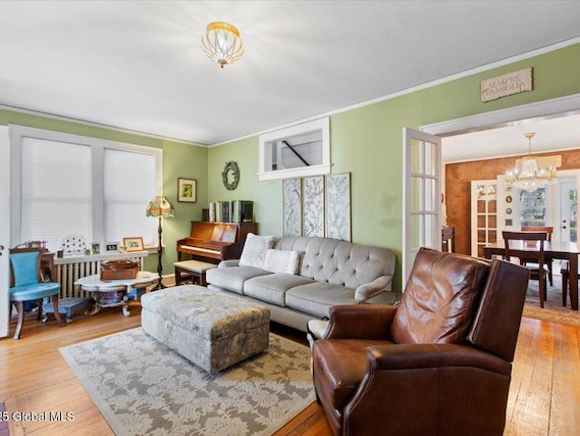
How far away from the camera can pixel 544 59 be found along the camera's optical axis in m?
2.35

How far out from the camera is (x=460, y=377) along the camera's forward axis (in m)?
1.34

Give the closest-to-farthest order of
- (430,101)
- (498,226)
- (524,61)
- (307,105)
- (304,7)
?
(304,7) < (524,61) < (430,101) < (307,105) < (498,226)

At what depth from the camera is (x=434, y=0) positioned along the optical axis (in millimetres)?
1839

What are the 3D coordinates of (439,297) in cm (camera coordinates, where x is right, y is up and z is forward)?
(84, -44, 164)

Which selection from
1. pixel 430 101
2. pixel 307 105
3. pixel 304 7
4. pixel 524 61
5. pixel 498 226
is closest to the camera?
pixel 304 7

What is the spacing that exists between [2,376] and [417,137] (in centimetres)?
390

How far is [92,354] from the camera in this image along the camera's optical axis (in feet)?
8.78

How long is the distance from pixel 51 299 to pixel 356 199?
12.5 feet

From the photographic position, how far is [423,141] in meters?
2.81

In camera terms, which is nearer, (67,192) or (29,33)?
(29,33)

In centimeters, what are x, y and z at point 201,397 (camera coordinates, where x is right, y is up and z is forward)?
(-60, -122, 204)

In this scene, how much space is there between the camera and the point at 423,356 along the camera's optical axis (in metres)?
1.31

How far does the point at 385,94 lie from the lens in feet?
10.8

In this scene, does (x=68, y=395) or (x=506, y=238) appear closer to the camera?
(x=68, y=395)

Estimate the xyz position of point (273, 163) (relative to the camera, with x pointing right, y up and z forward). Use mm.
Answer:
(-265, 895, 4941)

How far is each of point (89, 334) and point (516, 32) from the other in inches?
184

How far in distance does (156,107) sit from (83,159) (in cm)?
154

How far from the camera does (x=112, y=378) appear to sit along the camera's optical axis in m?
2.29

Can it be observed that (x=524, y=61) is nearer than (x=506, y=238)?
Yes

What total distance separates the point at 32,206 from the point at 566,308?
23.0 ft

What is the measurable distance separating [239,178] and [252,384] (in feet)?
11.8

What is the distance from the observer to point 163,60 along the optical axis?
2578 millimetres
